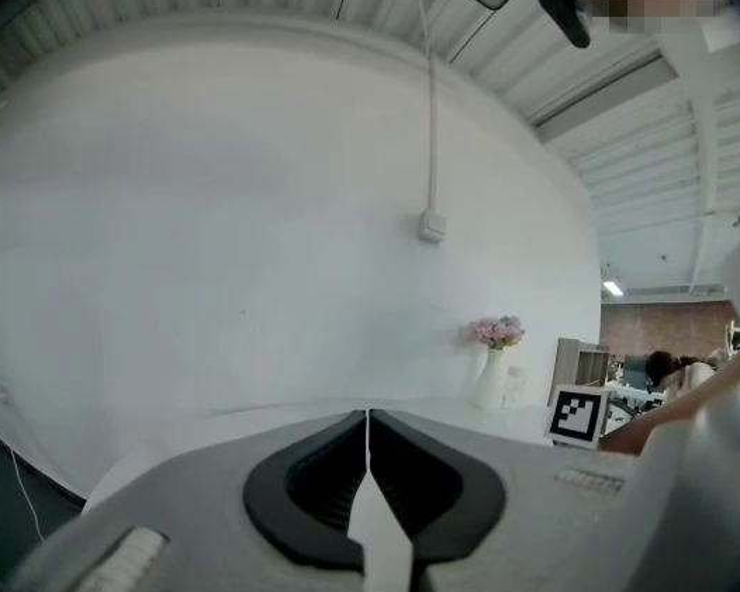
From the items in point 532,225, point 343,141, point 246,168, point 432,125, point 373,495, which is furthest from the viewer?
point 532,225

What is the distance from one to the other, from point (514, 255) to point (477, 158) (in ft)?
1.587

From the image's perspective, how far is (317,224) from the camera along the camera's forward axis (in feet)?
1.917

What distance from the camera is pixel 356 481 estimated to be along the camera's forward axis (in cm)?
8.8

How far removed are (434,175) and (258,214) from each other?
0.630 meters

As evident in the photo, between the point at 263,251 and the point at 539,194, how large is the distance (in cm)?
147.6

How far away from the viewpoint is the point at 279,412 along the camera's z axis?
17.26 inches

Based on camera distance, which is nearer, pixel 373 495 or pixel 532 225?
pixel 373 495

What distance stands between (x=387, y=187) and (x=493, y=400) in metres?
0.784

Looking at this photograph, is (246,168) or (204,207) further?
(246,168)

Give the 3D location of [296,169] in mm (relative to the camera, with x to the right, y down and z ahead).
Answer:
(-219, -381, 570)

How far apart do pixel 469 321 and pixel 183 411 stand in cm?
96.7

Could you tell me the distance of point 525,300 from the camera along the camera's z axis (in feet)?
2.901

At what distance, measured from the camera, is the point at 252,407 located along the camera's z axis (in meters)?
0.489

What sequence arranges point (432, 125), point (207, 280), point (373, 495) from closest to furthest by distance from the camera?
point (373, 495) → point (207, 280) → point (432, 125)

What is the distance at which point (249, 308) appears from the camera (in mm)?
512

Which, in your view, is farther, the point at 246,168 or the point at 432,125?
the point at 432,125

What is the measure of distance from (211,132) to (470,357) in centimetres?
118.3

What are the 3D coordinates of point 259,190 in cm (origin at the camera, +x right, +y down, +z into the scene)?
(-31.1, -30.2, 53.3)

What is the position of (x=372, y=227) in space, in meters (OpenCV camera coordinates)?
(0.006, -0.213, 0.640)

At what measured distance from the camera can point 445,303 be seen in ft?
2.346

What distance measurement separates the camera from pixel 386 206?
66.1 cm

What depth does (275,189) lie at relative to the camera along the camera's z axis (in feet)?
1.797
